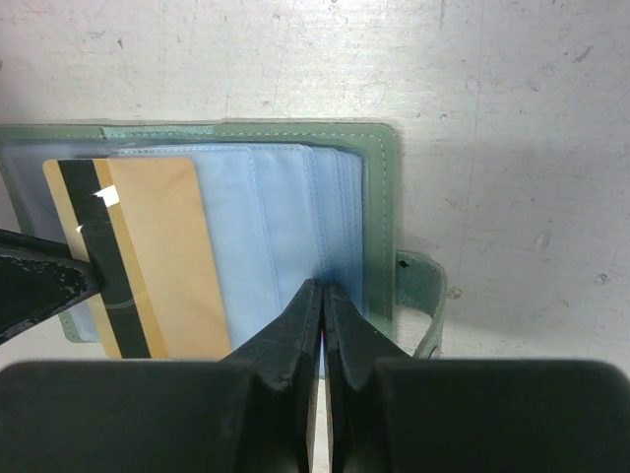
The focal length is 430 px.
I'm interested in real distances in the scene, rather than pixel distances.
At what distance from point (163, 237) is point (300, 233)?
0.051m

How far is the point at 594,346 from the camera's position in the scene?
0.440 ft

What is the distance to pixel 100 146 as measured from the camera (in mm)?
153

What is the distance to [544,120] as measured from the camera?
109mm

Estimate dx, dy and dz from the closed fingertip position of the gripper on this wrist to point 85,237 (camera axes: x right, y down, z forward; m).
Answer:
(-0.088, -0.017, 0.011)

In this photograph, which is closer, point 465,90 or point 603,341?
point 465,90

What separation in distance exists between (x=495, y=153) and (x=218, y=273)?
0.101 metres

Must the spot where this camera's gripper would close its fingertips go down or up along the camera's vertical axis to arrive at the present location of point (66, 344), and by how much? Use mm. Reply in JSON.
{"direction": "down", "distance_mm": 39}

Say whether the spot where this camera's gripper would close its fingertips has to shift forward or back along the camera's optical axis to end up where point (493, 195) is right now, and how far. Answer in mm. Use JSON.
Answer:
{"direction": "back", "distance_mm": 27}

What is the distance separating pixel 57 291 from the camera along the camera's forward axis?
0.503ft

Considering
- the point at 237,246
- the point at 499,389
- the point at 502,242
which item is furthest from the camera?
the point at 237,246

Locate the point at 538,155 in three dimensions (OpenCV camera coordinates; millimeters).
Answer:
(61, -22, 113)

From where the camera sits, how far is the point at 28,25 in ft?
0.475

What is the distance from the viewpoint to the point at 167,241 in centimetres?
15.5

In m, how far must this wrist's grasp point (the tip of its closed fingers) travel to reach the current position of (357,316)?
0.046

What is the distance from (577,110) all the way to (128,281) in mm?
159

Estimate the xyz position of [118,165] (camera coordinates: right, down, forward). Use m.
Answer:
(-0.066, -0.024, 0.145)

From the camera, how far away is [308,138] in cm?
13.0

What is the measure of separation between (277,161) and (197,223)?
0.038m

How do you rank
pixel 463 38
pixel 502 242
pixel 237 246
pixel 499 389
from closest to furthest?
pixel 499 389 < pixel 463 38 < pixel 502 242 < pixel 237 246

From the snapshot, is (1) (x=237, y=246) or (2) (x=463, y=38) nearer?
(2) (x=463, y=38)

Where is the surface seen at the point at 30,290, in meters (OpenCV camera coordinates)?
(-0.097, 0.018, 0.147)

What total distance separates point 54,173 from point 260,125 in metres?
0.077

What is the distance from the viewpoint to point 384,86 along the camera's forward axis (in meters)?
0.118

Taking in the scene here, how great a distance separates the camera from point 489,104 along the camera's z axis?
0.366 feet

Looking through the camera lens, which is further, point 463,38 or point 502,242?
point 502,242
